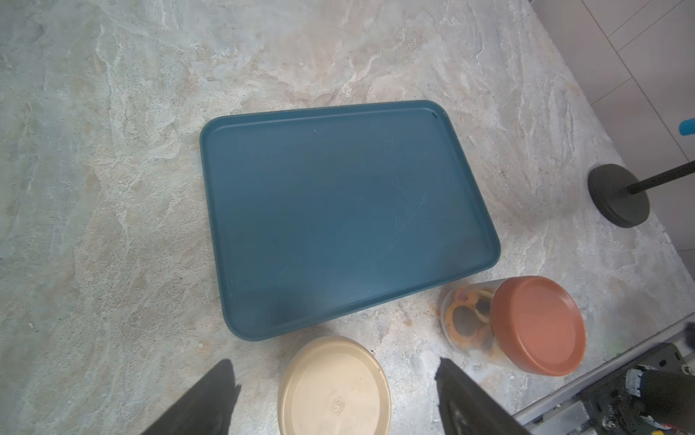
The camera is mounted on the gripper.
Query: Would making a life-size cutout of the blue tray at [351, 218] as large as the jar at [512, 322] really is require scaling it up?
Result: no
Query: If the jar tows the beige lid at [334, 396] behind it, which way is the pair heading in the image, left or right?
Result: right
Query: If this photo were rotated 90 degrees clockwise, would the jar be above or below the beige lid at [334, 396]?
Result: below
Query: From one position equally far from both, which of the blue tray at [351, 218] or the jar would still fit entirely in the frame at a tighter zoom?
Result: the jar
